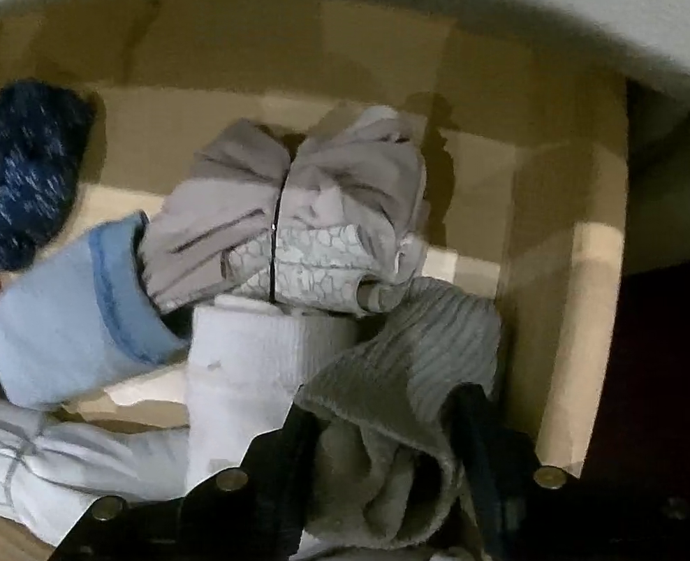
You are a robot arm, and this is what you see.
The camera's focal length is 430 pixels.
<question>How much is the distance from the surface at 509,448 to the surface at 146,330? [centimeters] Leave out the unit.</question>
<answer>12.3</answer>
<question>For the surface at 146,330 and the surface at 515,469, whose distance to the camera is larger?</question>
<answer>surface at 146,330</answer>
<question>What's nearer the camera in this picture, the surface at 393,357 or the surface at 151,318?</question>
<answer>surface at 393,357</answer>
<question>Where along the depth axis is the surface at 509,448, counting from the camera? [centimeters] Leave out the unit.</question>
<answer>8.4</answer>
